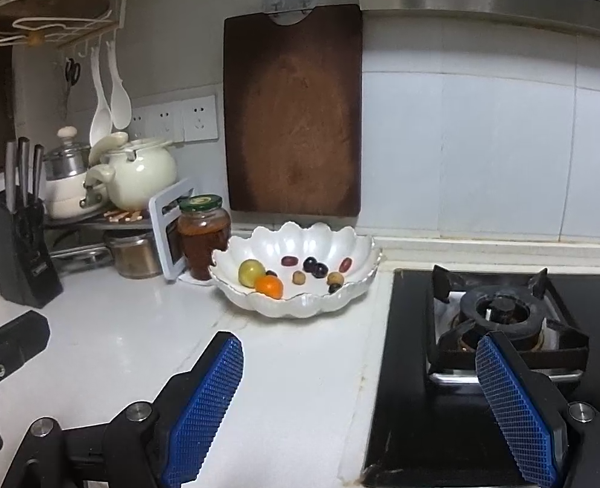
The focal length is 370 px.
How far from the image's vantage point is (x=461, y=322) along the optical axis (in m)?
0.445

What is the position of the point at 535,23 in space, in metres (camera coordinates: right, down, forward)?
(0.398, -0.392, 0.472)

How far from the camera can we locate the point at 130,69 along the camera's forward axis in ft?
2.434

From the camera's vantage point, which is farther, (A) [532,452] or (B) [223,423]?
(B) [223,423]

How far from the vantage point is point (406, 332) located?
0.495 meters

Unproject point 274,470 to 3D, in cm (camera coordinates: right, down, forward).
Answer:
(-3.2, 21.8, 31.5)

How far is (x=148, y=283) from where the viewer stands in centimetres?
70.2

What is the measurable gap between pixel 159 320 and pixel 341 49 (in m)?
0.548

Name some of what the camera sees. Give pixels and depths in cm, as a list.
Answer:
- black gas hob (565, 349): 34.1 cm

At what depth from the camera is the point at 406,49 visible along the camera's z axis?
1.877 ft

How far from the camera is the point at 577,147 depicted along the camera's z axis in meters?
0.535

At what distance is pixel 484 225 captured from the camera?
0.653m

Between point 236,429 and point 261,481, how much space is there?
76 millimetres

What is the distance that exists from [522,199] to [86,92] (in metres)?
0.957

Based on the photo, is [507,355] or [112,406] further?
[112,406]

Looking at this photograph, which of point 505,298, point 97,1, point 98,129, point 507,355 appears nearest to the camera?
point 507,355

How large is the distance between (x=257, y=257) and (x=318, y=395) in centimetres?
35.0

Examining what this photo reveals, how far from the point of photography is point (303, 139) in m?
0.664
